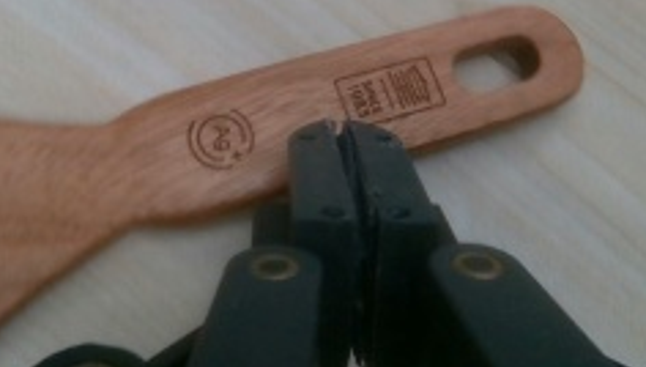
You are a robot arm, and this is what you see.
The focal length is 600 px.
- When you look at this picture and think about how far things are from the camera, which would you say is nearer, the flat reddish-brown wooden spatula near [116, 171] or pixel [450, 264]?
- Pixel [450, 264].
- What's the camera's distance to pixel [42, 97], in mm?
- 111 millimetres.
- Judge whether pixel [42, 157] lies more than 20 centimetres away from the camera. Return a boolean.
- False
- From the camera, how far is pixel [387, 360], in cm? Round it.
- 8 centimetres.
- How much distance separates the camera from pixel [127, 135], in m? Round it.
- 0.11 metres.
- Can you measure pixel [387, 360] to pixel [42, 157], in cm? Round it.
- 7 centimetres.
